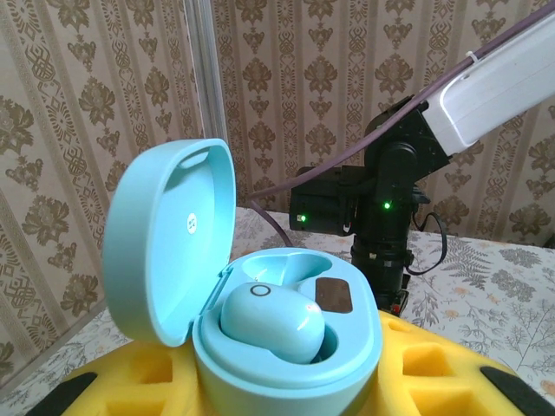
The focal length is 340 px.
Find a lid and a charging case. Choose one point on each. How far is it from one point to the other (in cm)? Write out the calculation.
Lid: pixel (170, 223), depth ~ 8.9 cm
Charging case: pixel (170, 277), depth ~ 8.8 cm
Difference in the image plane ~ 1.4 cm
Depth difference = 8.9 - 8.8 = 0.1 cm
Distance = sqrt(difference in the image plane**2 + depth difference**2) = sqrt(1.4**2 + 0.1**2) = 1.4 cm
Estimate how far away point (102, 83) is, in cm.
52.9
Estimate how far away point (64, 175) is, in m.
0.489
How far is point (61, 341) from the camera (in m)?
0.492
